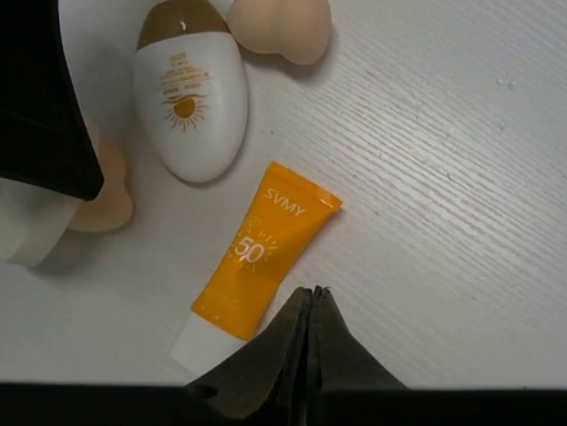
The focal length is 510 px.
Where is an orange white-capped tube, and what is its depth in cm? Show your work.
Location: (289, 210)
Edges: (195, 374), (308, 180)
Apparent span = sqrt((308 - 195)^2 + (374 - 180)^2) = 225 px
Physical span: about 11.3 cm
Distance = focal length * physical span / apparent span = 510 * 11.3 / 225 = 25.6 cm
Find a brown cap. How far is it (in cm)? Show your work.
Location: (189, 14)
Edges: (141, 27), (217, 12)
Apparent span = sqrt((217 - 141)^2 + (27 - 12)^2) = 77 px
Physical span: about 4.3 cm
Distance = focal length * physical span / apparent span = 510 * 4.3 / 77 = 28.5 cm
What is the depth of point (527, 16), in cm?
26.6
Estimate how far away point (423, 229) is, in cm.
26.4
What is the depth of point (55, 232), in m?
0.255
